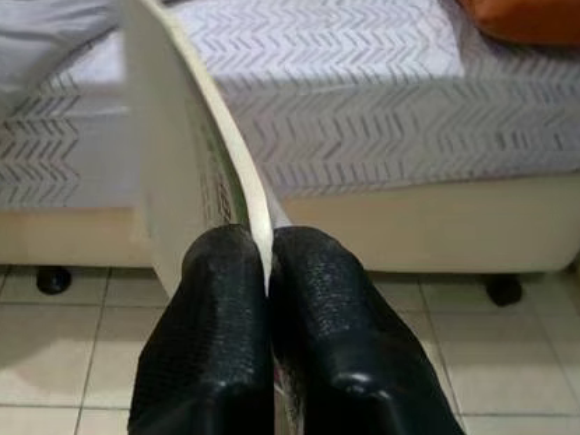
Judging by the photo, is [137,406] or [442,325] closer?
[137,406]

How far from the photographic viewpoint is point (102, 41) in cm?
70.5

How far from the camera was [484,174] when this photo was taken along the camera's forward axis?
0.817 metres

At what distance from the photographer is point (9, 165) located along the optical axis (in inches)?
28.54

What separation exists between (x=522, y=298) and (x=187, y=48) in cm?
103.4

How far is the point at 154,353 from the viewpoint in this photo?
0.070 m

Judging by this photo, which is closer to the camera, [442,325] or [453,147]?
[453,147]

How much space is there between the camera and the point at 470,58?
2.392ft

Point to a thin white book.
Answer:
(180,136)

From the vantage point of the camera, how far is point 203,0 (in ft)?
2.652

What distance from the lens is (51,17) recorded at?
672mm

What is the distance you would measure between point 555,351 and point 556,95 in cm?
44.6

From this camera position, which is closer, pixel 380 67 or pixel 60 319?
pixel 380 67

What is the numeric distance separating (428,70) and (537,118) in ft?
0.553

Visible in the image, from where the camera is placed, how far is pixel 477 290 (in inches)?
41.82

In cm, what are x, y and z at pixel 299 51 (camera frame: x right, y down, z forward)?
(1.1, -21.2, 72.1)

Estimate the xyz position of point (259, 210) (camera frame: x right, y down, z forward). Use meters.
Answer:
(-0.005, -0.001, 0.097)

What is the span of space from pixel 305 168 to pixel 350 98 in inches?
4.48
